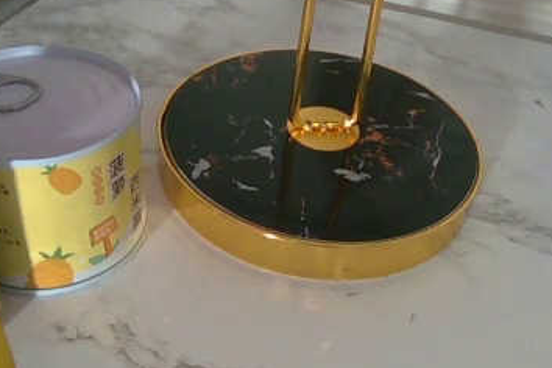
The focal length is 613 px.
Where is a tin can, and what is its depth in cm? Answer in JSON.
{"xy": [47, 164], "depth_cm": 19.3}
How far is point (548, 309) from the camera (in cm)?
25.2
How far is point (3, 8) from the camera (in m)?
0.430
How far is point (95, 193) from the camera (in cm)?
21.3
